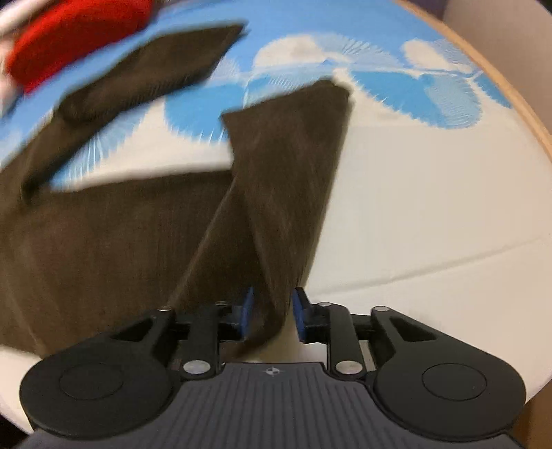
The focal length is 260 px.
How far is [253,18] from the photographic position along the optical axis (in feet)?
1.489

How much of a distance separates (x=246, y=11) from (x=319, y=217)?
0.638 m

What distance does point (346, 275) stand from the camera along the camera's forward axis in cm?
19.6

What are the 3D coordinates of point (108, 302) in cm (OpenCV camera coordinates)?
(-15.2, 6.4, 19.5)

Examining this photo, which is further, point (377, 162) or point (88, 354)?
point (377, 162)

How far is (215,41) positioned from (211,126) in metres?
0.237

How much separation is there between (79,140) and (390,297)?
46.7 cm

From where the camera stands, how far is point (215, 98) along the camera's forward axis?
310 millimetres

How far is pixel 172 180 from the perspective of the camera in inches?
9.91

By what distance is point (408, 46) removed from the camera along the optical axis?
1.195ft

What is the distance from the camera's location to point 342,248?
20.6cm

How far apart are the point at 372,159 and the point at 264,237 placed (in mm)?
152

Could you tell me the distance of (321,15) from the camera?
43.9cm

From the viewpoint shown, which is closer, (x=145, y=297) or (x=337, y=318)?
(x=337, y=318)

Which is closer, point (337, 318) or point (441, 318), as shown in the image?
point (337, 318)

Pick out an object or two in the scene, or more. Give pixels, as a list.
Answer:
- pant leg (290, 180)
- red garment (69, 38)

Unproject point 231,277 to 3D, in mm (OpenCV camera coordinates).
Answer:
(-29, 30, 171)

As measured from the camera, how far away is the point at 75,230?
0.231 m
